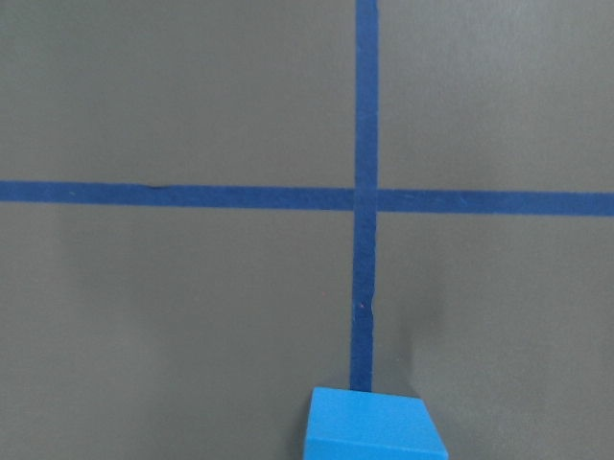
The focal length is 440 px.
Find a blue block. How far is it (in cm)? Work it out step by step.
Pixel: (355, 425)
Edge pixels: (308, 423), (433, 423)
Apparent size = 433 − 308 = 125 px
True size ≈ 4.9 cm
Depth = focal length × true size / apparent size = 440 × 4.9 / 125 = 17.2 cm
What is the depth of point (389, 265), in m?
0.196
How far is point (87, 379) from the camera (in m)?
0.211
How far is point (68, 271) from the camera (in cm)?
21.0
